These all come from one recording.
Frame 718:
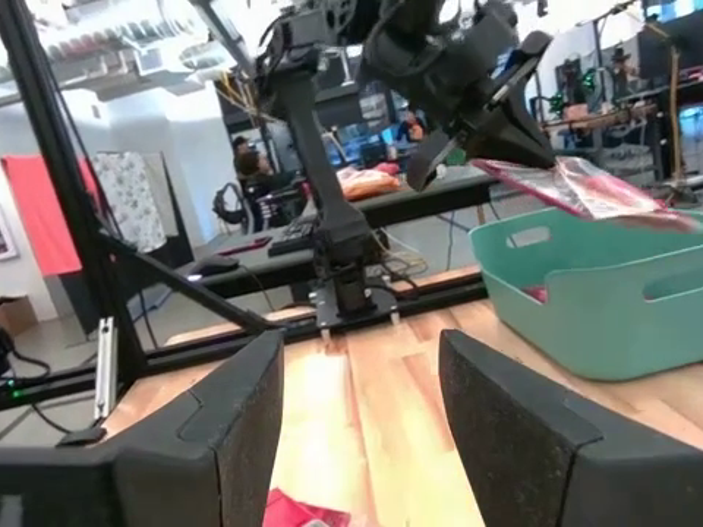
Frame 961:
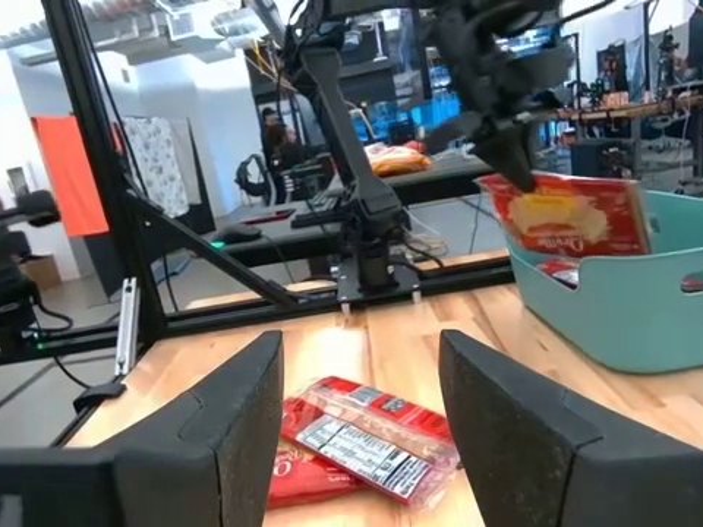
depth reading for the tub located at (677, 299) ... 15.8 inches
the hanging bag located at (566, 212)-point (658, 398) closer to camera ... point (658, 398)
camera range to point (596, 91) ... 169.5 inches
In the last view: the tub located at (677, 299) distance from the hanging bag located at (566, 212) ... 5.5 inches
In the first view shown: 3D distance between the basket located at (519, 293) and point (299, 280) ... 22.4 inches
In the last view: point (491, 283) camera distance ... 28.2 inches
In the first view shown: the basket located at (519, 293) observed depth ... 20.9 inches
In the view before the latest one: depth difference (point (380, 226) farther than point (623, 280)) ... 23.3 inches
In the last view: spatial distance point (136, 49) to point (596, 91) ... 172.6 inches
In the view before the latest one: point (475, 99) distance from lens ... 17.0 inches
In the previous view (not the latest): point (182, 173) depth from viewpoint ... 193.9 inches
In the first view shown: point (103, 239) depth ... 26.3 inches
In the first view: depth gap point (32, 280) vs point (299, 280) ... 131.5 inches
